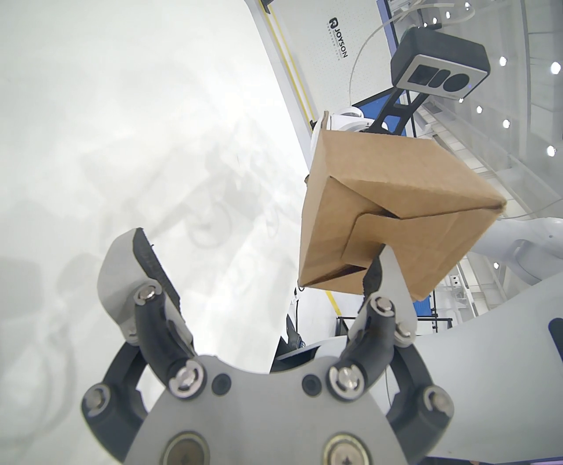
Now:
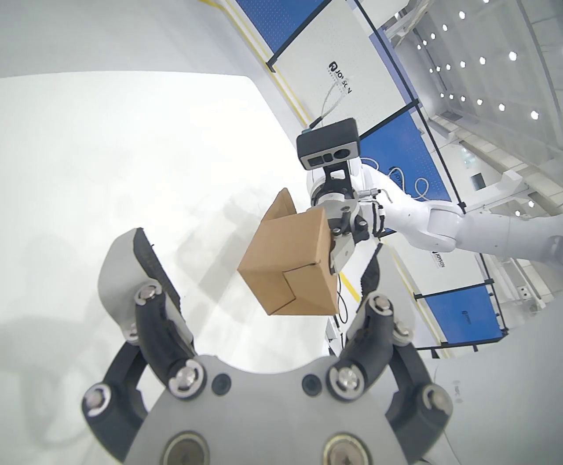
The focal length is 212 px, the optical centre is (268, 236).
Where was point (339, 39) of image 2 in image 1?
out of view
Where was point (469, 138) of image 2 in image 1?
[442, 133]
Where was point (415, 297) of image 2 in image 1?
hidden
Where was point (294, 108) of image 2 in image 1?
[284, 61]
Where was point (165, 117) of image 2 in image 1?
[129, 13]
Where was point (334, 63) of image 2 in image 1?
[335, 20]
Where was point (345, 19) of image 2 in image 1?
out of view
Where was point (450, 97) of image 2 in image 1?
hidden
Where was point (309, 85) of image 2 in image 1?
[304, 38]
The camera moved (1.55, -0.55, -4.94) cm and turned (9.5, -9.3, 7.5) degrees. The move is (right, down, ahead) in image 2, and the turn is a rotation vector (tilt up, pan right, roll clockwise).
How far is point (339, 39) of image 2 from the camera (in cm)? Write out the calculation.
In image 1: out of view, so can't triangulate
Depth ≈ 222.6 cm
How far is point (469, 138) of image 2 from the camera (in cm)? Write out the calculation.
In image 1: (442, 133)
Lens distortion: too large to triangulate
Depth ≈ 444.0 cm
